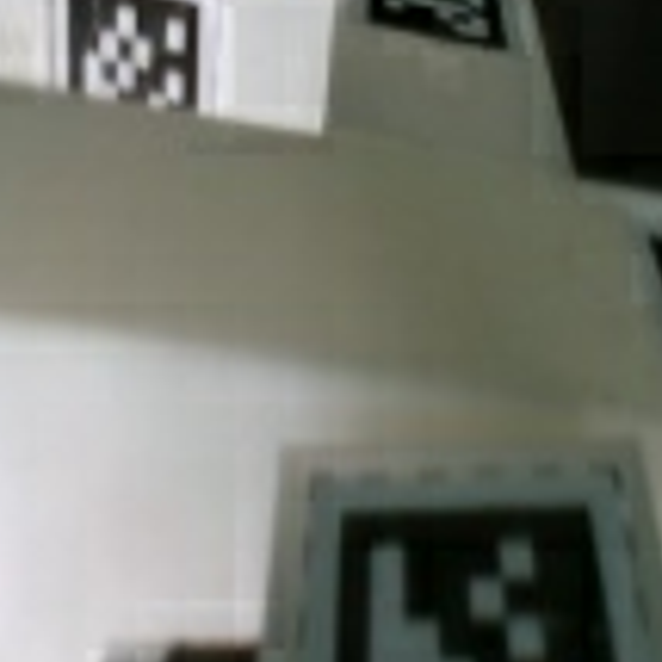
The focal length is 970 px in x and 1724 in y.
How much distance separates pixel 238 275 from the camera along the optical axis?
0.304 feet

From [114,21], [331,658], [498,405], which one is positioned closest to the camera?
[331,658]

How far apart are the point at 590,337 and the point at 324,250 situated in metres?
0.027

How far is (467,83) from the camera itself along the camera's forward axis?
129 mm

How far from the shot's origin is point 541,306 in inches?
3.80

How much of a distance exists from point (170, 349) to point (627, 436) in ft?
0.137

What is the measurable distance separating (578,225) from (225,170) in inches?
1.52

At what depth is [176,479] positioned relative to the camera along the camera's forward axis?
8.9cm

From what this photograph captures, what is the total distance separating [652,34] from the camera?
179 mm

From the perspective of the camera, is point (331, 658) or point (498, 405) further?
point (498, 405)

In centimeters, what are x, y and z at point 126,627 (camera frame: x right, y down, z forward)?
(-1.8, 1.5, 9.2)

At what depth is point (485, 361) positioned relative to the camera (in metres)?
0.090

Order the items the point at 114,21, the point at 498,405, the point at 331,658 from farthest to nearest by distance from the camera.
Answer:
the point at 114,21, the point at 498,405, the point at 331,658

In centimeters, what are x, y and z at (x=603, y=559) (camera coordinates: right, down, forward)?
(2.0, 0.9, 7.0)

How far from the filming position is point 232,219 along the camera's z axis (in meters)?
0.098

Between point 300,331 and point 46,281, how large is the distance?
0.023 m

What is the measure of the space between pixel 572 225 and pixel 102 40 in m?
0.079

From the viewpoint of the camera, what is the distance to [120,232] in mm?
94

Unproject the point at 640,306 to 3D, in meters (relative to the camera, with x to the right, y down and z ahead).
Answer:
(0.032, -0.001, 0.099)

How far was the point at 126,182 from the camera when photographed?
9.9cm

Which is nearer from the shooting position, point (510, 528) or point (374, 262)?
point (510, 528)

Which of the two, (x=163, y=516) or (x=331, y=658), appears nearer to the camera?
(x=331, y=658)
